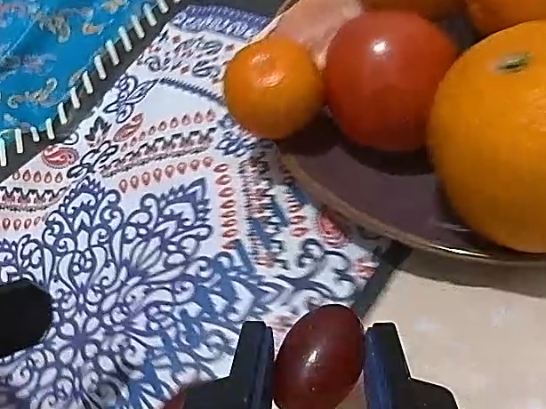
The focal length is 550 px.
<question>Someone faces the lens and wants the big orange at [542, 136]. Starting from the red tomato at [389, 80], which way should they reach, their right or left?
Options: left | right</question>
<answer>left</answer>
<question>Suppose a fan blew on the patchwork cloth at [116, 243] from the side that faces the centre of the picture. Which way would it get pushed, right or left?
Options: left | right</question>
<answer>left</answer>
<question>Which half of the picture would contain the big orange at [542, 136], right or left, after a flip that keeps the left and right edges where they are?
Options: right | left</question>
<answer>right</answer>
